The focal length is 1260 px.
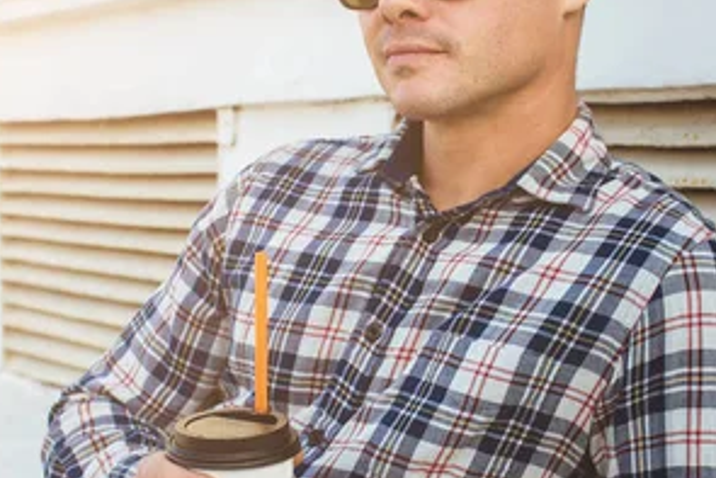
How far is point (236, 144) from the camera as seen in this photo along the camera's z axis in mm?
3643

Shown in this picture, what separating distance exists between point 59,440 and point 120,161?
2203 millimetres

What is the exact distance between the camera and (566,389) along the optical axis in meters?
1.74

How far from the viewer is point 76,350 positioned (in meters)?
4.56

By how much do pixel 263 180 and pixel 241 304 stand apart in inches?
9.7

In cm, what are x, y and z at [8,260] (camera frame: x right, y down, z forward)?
(-139, 9, 496)

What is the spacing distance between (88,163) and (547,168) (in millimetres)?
2796

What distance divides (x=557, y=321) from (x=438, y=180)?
40 centimetres

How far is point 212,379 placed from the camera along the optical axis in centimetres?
227

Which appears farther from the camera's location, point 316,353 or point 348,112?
point 348,112

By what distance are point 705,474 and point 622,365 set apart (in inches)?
7.2

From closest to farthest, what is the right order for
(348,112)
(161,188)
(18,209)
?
(348,112)
(161,188)
(18,209)

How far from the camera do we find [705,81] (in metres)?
2.37

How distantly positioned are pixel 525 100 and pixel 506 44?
103mm

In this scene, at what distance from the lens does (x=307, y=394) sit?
6.53 ft

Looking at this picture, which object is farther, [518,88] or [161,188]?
[161,188]

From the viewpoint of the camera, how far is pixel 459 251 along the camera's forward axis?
1914 millimetres

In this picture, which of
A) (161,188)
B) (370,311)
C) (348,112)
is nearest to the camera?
(370,311)

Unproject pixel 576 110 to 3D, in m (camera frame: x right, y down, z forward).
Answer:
(0.35, -0.21, 2.06)

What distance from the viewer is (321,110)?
329 cm

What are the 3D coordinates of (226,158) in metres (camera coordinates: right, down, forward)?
(-0.38, -0.23, 3.68)

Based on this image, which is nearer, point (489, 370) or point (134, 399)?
point (489, 370)

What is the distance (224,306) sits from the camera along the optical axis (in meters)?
2.23
